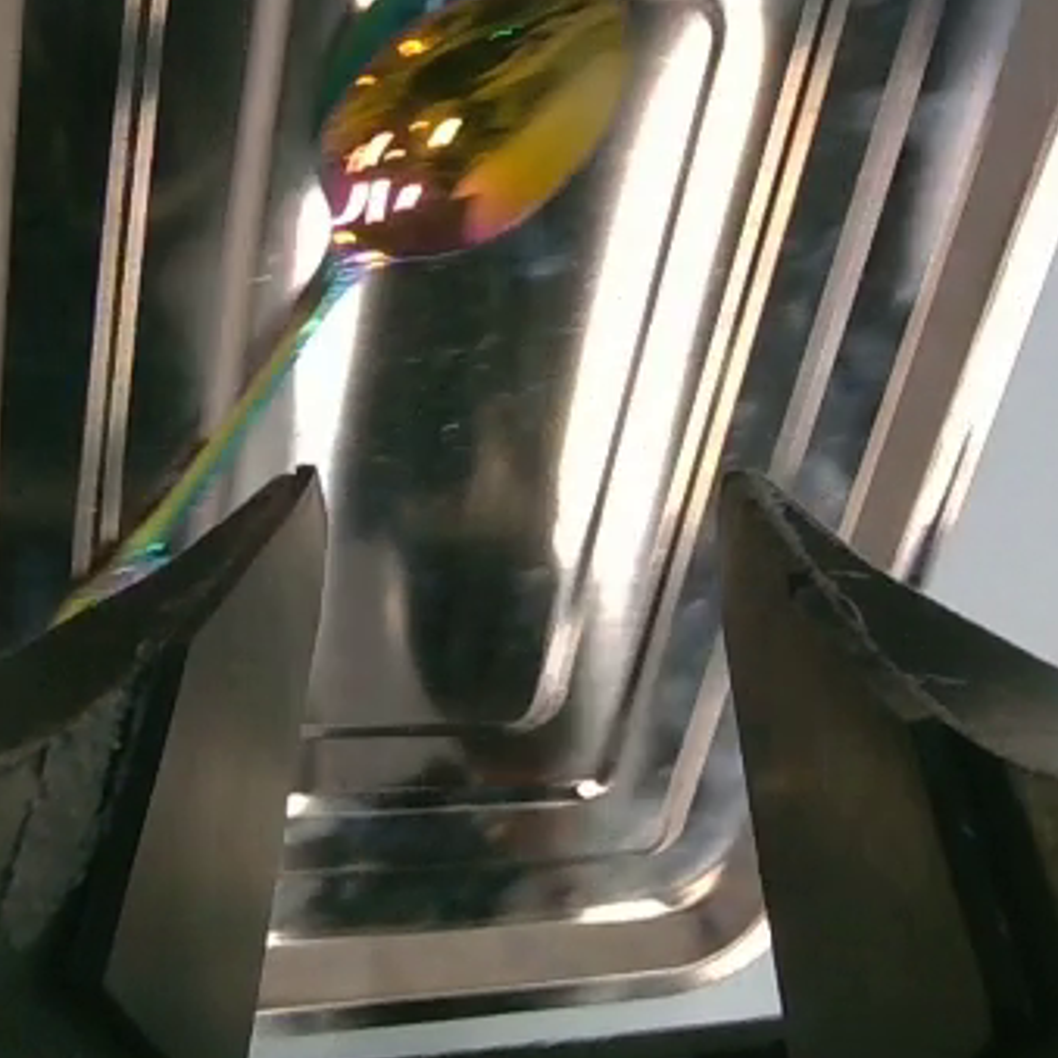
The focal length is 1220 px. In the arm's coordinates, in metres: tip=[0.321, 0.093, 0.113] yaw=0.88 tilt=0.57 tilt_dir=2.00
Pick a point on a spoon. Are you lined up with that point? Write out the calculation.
Spoon: at (482, 107)
Where the gripper would land: (387, 273)
Offset right in the image ≈ 0.013 m
Offset up in the image ≈ 0.036 m
Image right, in the arm's axes = (cos(yaw), sin(yaw)) = (cos(0.88), sin(0.88)) = (0.637, 0.771)
Image up, in the arm's axes = (-sin(yaw), cos(yaw)) = (-0.771, 0.637)
Move = offset right × image right + offset up × image up = 0.013 × (0.637, 0.771) + 0.036 × (-0.771, 0.637) = (-0.019, 0.033) m
Target = tip + move = (0.321, 0.093) + (-0.019, 0.033) = (0.302, 0.126) m
Length of the move = √((-0.019)² + 0.033²) = 0.038 m
Lined up (within 0.02 m)? 0.038 ≥ 0.02, so no
